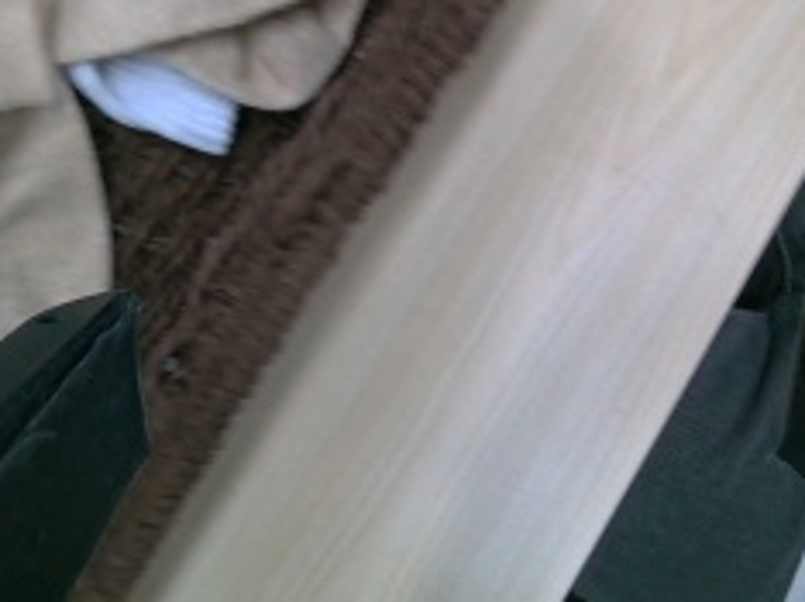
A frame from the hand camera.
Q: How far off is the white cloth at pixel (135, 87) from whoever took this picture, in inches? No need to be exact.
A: Roughly 8 inches
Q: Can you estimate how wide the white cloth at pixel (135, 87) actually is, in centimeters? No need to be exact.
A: Roughly 2 centimeters
